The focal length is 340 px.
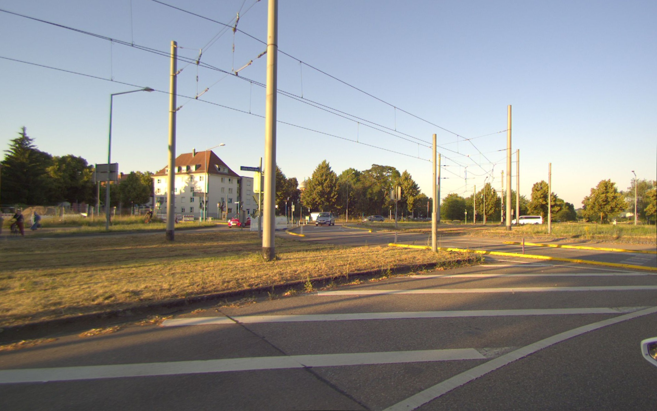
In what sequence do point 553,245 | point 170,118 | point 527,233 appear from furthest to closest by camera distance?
1. point 527,233
2. point 170,118
3. point 553,245

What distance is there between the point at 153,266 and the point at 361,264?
4.75m

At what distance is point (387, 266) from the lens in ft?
24.6

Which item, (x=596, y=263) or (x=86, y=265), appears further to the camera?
(x=596, y=263)

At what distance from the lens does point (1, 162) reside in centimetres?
6295

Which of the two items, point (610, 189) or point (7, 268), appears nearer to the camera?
point (7, 268)

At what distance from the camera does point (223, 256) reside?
9608 mm

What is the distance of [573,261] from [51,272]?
12.9m

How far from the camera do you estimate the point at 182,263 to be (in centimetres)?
831

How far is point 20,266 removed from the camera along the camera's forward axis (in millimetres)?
7909

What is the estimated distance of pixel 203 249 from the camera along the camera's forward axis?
11441 millimetres

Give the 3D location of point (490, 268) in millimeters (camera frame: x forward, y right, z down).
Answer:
(8018, 3797, 1387)

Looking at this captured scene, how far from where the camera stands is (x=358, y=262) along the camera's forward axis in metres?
7.49

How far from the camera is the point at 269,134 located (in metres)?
8.88

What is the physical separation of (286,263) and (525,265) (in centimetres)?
594

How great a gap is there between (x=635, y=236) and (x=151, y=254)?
69.4 ft

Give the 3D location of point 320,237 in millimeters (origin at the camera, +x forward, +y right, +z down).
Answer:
(16627, -520, 1378)

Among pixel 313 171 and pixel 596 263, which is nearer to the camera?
pixel 596 263

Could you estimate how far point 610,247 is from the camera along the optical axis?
12568 mm

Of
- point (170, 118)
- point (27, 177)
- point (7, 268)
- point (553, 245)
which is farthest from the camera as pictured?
point (27, 177)

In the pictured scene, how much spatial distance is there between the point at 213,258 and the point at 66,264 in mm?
3329

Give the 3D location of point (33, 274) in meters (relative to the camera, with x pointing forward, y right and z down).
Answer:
(6.95, -6.15, 1.31)

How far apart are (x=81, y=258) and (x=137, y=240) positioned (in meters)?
4.76
